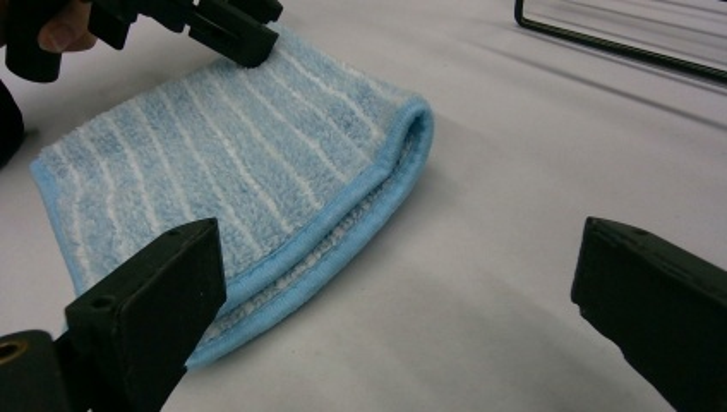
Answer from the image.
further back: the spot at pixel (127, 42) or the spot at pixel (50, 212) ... The spot at pixel (127, 42).
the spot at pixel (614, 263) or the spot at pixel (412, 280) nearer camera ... The spot at pixel (614, 263).
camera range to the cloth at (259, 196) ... 0.147m.
